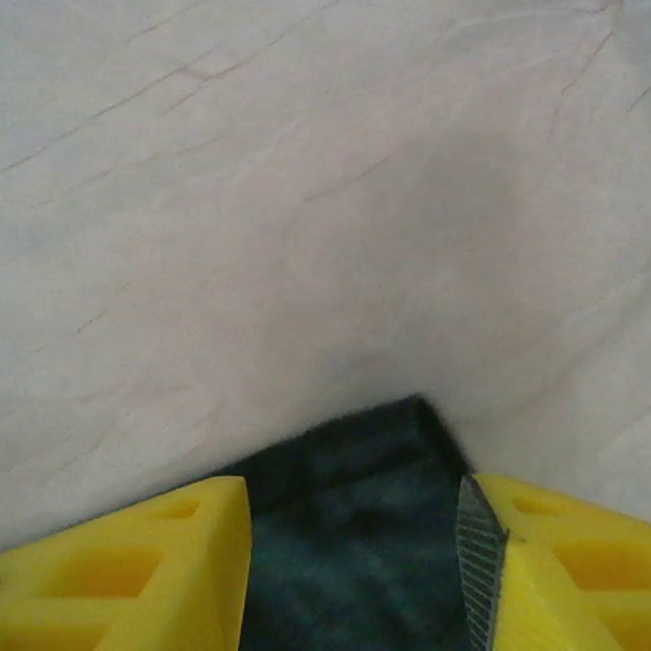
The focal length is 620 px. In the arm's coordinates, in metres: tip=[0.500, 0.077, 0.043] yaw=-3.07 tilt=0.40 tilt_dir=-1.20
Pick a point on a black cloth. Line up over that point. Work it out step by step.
Black cloth: at (353, 500)
Where the gripper would land: (366, 461)
Error right in the picture ≈ -0.003 m
Error up in the picture ≈ -0.008 m
Picture right, in the arm's axes = (cos(yaw), sin(yaw)) = (cos(-3.07), sin(-3.07)) = (-0.997, -0.072)
Picture up, in the arm's axes = (-sin(yaw), cos(yaw)) = (0.072, -0.997)
Move = error right · picture right + error up · picture up = -0.003 · (-0.997, -0.072) + (-0.008) · (0.072, -0.997) = (0.002, 0.008) m
New position = tip + move = (0.500, 0.077) + (0.002, 0.008) = (0.502, 0.085) m
Distance to move = √(0.002² + 0.008²) = 0.008 m
Lined up before the move (within 0.02 m)? 0.008 < 0.02, so yes
